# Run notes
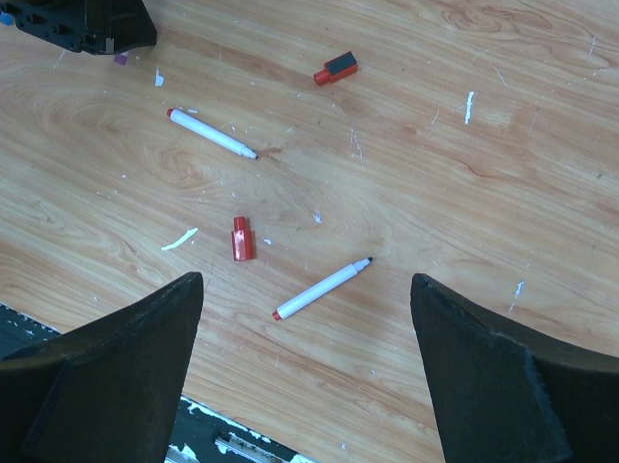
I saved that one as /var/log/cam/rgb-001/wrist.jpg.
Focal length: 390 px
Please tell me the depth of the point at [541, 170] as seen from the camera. 11.4 in
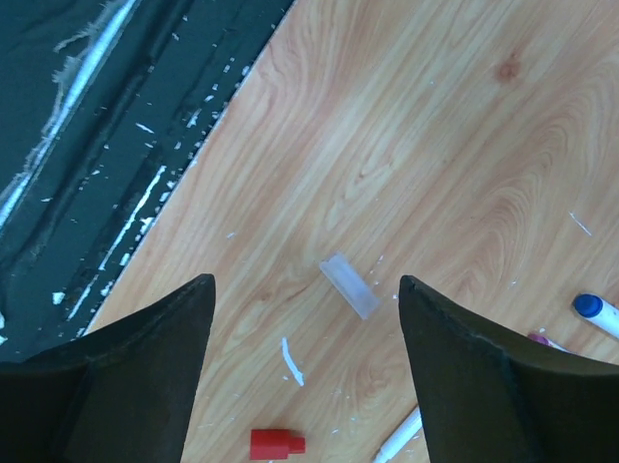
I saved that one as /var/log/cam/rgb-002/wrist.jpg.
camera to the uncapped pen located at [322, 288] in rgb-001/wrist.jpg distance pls 11.5 in
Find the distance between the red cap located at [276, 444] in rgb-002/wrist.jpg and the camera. 9.1 in
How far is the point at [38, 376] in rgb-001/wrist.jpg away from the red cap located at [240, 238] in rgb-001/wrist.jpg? 9.4 in
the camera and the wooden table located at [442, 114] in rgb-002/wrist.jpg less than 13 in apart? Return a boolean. True
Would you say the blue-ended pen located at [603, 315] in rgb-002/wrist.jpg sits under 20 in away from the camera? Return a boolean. True
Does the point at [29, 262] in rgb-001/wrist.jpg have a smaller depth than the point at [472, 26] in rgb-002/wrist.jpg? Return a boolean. False
